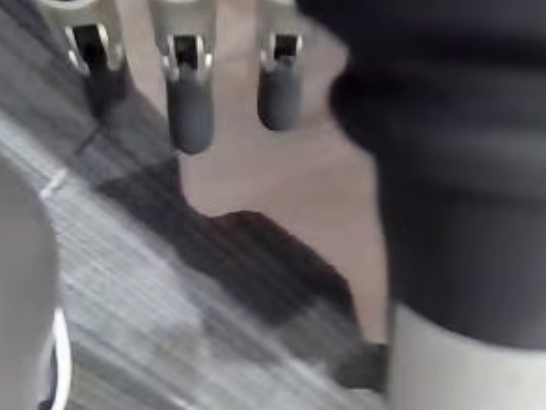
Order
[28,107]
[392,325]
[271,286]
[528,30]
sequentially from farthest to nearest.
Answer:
1. [271,286]
2. [28,107]
3. [392,325]
4. [528,30]

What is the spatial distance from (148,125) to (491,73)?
0.562 meters

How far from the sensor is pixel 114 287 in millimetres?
585

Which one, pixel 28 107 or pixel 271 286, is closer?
pixel 28 107

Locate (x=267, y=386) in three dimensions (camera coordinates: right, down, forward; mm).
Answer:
(-7, 227, 693)

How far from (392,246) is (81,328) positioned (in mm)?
558

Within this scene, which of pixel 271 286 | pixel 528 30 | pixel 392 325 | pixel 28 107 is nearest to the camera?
pixel 528 30

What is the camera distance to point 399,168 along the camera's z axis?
6.2 centimetres

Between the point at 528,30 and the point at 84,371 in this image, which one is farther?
the point at 84,371

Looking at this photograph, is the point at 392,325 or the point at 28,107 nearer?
the point at 392,325

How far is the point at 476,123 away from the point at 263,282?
24.90 inches

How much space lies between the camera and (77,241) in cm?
56.2

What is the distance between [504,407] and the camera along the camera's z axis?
69 mm

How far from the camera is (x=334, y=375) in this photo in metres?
0.746

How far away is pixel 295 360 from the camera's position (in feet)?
2.337

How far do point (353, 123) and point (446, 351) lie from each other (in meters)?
0.030

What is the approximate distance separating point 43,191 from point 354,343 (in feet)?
1.473

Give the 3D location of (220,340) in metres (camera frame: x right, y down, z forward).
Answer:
(-0.061, 0.160, 0.656)

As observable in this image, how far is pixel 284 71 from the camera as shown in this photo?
0.539ft

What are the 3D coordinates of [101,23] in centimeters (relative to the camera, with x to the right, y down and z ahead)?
(-4.3, -4.5, 13.9)

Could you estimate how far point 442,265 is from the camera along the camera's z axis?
2.53 inches

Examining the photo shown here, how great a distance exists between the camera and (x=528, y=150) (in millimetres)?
55

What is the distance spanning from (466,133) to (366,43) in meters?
0.014
